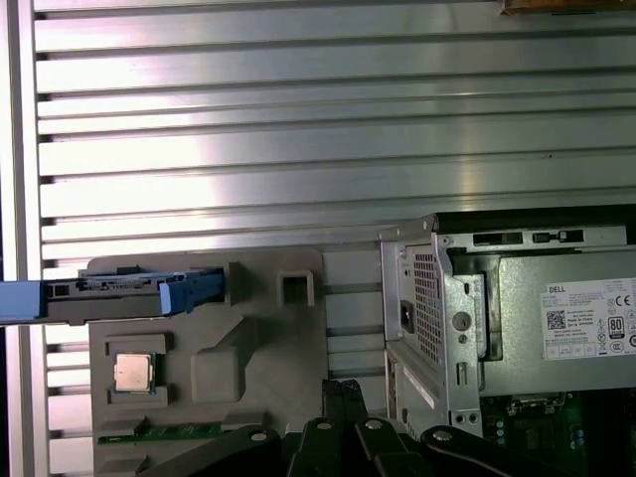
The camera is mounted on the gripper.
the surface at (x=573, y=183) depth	15.0 inches
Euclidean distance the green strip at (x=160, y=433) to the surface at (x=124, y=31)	14.8 inches
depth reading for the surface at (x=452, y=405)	7.8 inches
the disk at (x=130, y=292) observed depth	8.5 inches
